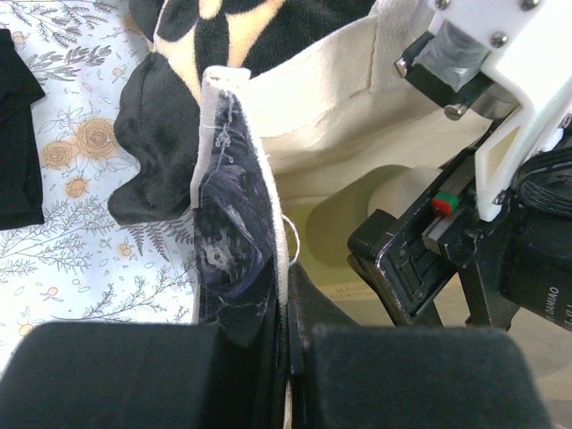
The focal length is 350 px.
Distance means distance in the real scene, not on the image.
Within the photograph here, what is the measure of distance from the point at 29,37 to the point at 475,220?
1.494 ft

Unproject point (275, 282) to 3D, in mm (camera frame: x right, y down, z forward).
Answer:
(-4, 20, 109)

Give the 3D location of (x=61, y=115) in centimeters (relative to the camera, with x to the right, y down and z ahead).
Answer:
(-23.9, -10.9, 35.9)

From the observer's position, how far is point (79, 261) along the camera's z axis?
351 millimetres

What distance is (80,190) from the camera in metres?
0.357

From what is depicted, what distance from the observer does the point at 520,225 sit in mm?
133

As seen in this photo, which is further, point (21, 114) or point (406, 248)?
point (21, 114)

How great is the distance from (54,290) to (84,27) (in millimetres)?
282

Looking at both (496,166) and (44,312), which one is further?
(44,312)

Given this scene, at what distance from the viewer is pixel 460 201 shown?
0.133 metres

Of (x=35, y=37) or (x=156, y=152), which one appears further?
(x=35, y=37)

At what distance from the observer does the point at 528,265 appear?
0.129 meters

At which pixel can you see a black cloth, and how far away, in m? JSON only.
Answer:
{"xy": [12, 142], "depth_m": 0.334}

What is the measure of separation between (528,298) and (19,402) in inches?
6.18

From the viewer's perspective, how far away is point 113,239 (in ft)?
1.181

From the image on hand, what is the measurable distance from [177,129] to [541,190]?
23.1 centimetres

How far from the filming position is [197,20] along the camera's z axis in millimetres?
231

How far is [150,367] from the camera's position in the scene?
0.102ft
